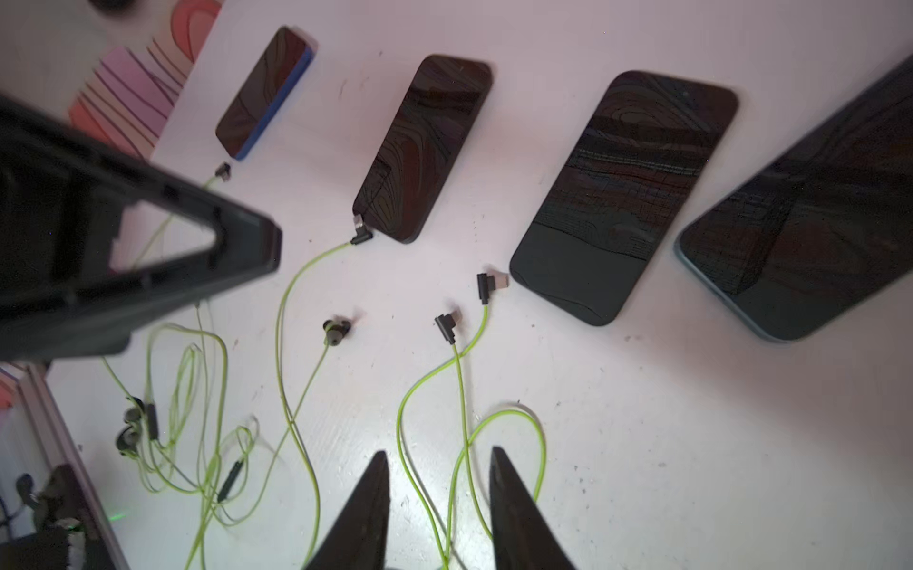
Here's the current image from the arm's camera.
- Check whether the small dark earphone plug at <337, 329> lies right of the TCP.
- no
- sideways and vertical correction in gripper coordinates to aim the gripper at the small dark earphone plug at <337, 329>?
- left: 8.7cm; down: 6.1cm
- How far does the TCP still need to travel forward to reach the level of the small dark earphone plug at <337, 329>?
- 15.7cm
